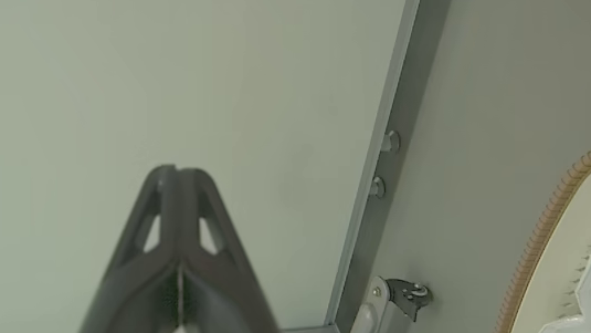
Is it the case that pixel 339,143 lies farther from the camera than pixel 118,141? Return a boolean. True
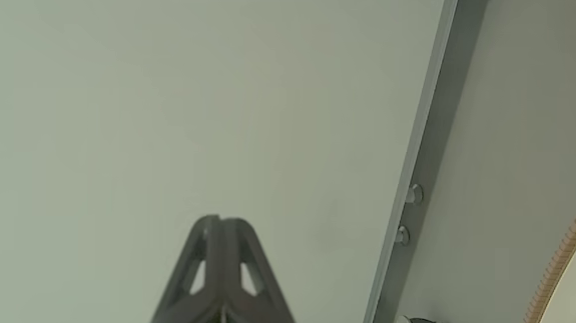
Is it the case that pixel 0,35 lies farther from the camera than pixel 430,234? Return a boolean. False
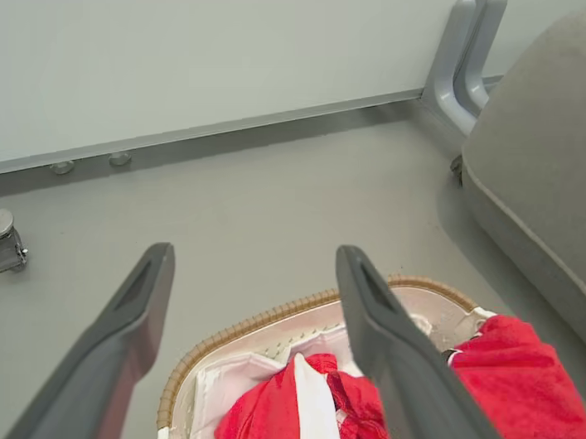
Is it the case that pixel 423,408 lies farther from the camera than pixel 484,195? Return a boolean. False
